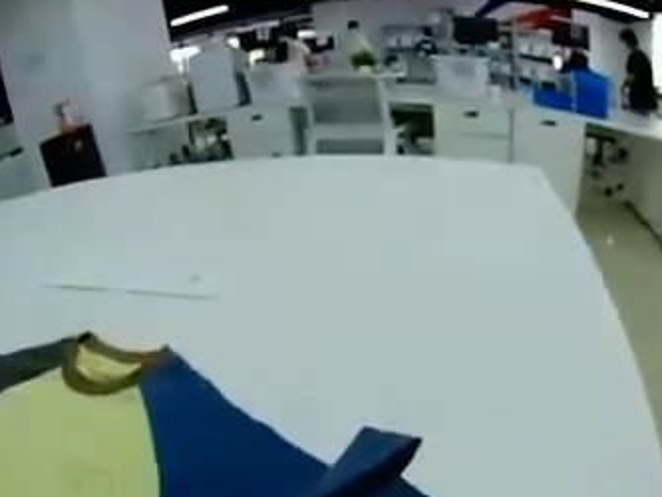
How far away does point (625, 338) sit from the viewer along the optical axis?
12.58 inches

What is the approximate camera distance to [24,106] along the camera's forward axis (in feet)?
8.72

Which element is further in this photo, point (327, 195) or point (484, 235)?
point (327, 195)

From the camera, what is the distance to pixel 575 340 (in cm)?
32.3

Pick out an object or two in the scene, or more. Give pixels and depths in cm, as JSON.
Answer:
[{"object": "ribbed olive collar", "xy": [104, 364], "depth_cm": 34.0}]

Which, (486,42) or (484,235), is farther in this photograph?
(486,42)

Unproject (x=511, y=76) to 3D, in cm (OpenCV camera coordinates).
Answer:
(246.5, -240.8, 503.9)

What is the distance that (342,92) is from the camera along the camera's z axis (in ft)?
7.04

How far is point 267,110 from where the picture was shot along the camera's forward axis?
7.440ft

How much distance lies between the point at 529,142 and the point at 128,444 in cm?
216.9

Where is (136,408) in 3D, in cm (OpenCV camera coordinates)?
(-15.2, 12.3, 28.8)

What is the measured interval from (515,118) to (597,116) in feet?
1.65

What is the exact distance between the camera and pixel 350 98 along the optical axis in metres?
2.14

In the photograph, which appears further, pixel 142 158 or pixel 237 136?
pixel 142 158

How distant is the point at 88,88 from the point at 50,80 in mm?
419

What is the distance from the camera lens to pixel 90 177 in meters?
2.51

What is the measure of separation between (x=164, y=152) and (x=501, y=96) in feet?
7.68

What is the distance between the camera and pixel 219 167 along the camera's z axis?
91.5 centimetres
